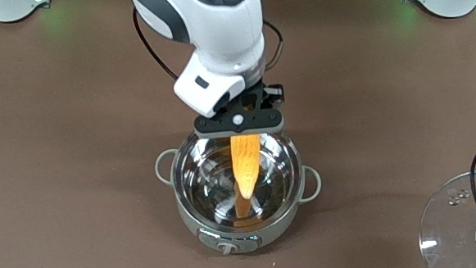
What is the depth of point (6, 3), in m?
1.234
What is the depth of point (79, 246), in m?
1.092
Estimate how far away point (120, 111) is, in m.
1.194
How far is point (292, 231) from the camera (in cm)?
108.8
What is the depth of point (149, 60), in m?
1.237
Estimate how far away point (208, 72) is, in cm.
68.1
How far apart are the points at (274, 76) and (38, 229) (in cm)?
60.6
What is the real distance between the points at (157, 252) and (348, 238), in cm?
38.4
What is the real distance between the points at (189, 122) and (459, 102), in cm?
59.2
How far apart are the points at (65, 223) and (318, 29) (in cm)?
71.8
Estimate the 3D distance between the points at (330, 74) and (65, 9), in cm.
64.8
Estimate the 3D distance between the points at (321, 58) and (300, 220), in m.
0.392
